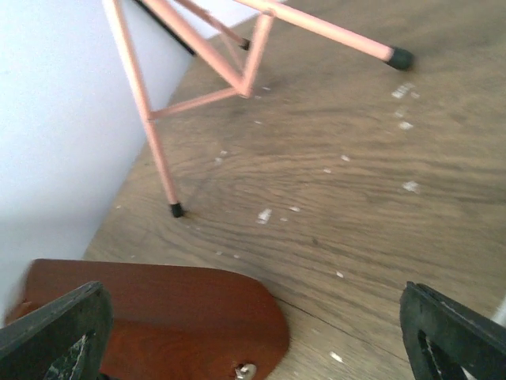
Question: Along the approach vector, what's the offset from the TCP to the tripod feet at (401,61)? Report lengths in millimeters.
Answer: about 269 mm

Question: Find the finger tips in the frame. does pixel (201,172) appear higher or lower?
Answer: higher

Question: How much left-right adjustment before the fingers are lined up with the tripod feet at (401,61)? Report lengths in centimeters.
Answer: right 14.8 cm

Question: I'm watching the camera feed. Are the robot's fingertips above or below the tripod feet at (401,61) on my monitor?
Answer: below

